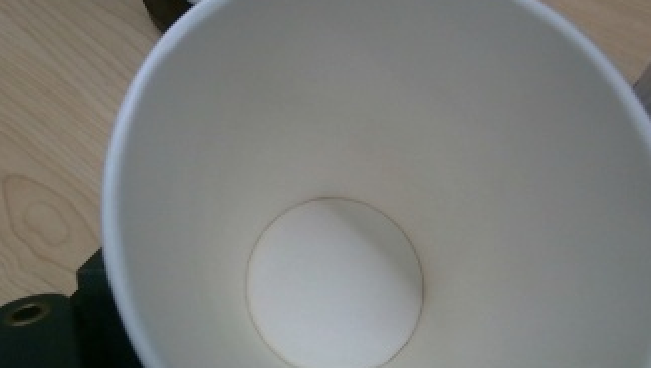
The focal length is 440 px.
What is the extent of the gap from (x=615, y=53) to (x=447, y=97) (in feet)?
0.587

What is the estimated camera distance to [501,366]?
76 millimetres

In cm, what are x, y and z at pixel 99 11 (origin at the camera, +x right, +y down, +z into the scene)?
(-12.0, -9.2, 23.0)

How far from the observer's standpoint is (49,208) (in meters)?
0.175

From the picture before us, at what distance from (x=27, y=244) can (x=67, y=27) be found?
0.121 meters

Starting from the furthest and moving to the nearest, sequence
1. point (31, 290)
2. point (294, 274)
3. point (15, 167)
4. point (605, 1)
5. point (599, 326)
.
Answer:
1. point (605, 1)
2. point (15, 167)
3. point (31, 290)
4. point (294, 274)
5. point (599, 326)

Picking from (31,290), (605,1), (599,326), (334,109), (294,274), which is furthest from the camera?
(605,1)

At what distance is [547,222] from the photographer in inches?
3.06

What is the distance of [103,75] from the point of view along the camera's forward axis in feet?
0.684

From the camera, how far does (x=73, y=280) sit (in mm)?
160

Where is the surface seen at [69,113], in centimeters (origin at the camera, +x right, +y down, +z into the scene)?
(-11.7, -3.2, 19.7)

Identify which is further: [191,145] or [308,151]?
[308,151]

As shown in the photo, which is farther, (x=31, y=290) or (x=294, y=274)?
(x=31, y=290)

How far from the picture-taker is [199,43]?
0.071m

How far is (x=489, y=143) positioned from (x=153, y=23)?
199 mm

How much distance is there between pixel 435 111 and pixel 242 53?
4.0 centimetres

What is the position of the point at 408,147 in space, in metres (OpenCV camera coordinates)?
(0.019, -0.008, 0.100)

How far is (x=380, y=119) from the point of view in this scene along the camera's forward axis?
9.7 cm

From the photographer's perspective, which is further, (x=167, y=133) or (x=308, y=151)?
(x=308, y=151)

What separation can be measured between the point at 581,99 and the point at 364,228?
7.6 cm

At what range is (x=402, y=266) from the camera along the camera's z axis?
0.129 metres

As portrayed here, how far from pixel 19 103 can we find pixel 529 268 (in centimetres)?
22.2

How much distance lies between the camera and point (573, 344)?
0.066 meters
